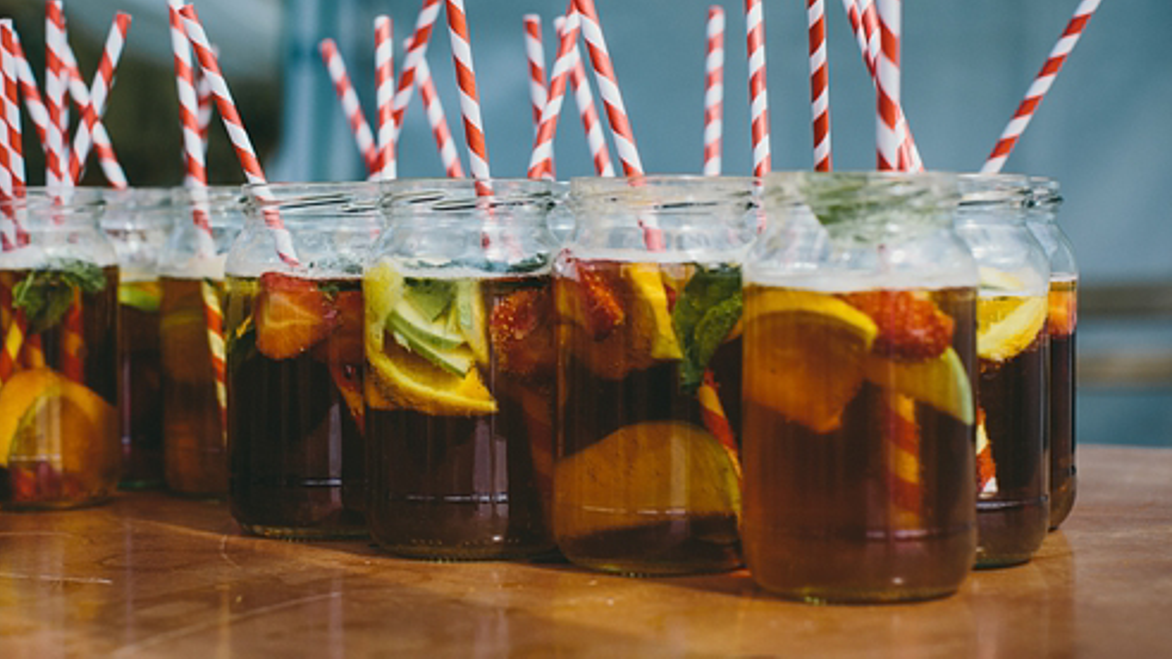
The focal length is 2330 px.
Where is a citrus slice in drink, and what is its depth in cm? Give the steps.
Position in the image: (645, 478)
Edges: (557, 493), (733, 466)
Size in pixels = √((733 - 557)² + (493 - 466)²) = 178 px
True size ≈ 5.9 cm
Distance = focal length × true size / size in pixels = 2330 × 5.9 / 178 = 77.2 cm
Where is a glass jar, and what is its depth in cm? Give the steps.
Position in the image: (860, 387)
Edges: (860, 177), (860, 598)
Size in pixels = 598 - 177 = 421 px
True size ≈ 13.1 cm
Distance = focal length × true size / size in pixels = 2330 × 13.1 / 421 = 72.5 cm
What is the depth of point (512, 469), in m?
0.791
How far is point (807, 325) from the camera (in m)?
0.722
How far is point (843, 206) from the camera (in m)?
0.723
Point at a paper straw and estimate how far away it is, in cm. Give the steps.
Position in the image: (237, 134)
Edges: (184, 5), (292, 263)
Size in pixels = √((292 - 184)² + (263 - 5)²) = 280 px
True size ≈ 10.5 cm
Distance = focal length × true size / size in pixels = 2330 × 10.5 / 280 = 87.4 cm
